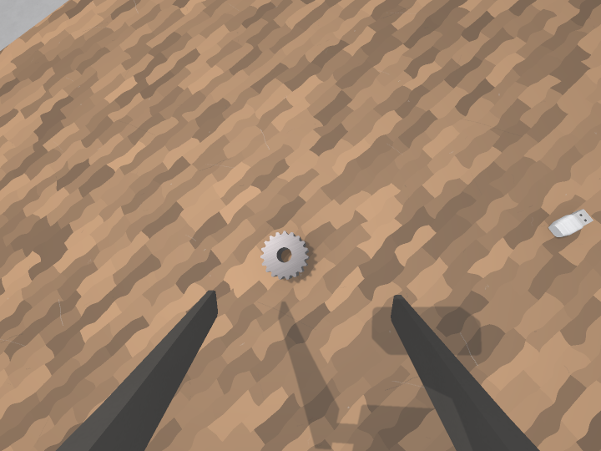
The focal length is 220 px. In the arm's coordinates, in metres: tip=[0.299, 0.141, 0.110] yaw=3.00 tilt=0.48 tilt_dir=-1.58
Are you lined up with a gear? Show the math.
Gear: at (275, 253)
Spot straight below the gripper: (309, 289)
Offset right in the image ≈ -0.029 m
Offset up in the image ≈ 0.032 m
Image right, in the arm's axes = (cos(yaw), sin(yaw)) = (cos(3.00), sin(3.00)) = (-0.990, 0.141)
Image up, in the arm's axes = (-sin(yaw), cos(yaw)) = (-0.141, -0.990)
Move = offset right × image right + offset up × image up = -0.029 × (-0.990, 0.141) + 0.032 × (-0.141, -0.990) = (0.024, -0.036) m
Goal = tip + move = (0.299, 0.141) + (0.024, -0.036) = (0.323, 0.105) m
Length of the move = √(0.024² + (-0.036)²) = 0.043 m
Lined up (within 0.02 m)? 0.043 ≥ 0.02, so no
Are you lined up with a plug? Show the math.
Plug: at (570, 223)
Spot straight below the gripper: (309, 289)
Offset right in the image ≈ 0.224 m
Offset up in the image ≈ 0.063 m
Image right, in the arm's axes = (cos(yaw), sin(yaw)) = (cos(3.00), sin(3.00)) = (-0.990, 0.141)
Image up, in the arm's axes = (-sin(yaw), cos(yaw)) = (-0.141, -0.990)
Move = offset right × image right + offset up × image up = 0.224 × (-0.990, 0.141) + 0.063 × (-0.141, -0.990) = (-0.231, -0.031) m
Goal = tip + move = (0.299, 0.141) + (-0.231, -0.031) = (0.068, 0.110) m
Length of the move = √((-0.231)² + (-0.031)²) = 0.233 m
Lined up (within 0.02 m)? 0.233 ≥ 0.02, so no
